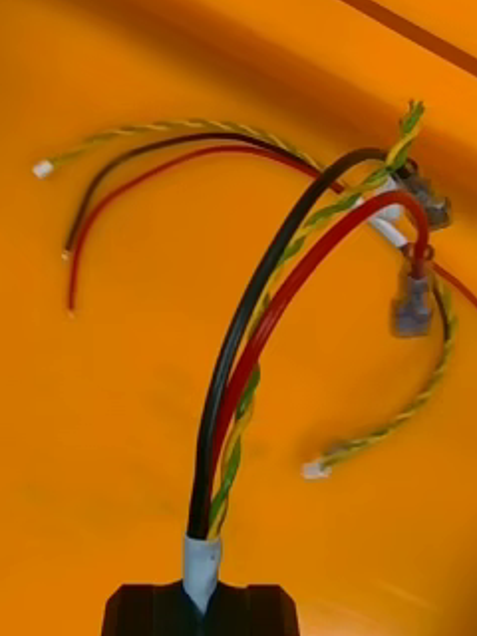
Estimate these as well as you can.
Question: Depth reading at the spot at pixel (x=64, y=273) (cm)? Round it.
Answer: Approximately 25 cm

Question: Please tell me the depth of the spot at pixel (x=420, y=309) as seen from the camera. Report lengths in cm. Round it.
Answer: Approximately 25 cm

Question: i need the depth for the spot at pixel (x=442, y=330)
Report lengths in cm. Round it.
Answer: Approximately 26 cm

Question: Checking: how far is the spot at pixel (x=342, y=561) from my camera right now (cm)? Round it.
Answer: Approximately 29 cm

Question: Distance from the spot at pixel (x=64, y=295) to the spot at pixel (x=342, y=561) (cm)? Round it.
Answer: Approximately 13 cm

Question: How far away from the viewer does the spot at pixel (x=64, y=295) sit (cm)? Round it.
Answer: Approximately 25 cm

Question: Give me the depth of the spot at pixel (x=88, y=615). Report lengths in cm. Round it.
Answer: Approximately 29 cm

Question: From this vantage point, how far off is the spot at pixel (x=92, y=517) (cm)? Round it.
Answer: Approximately 27 cm

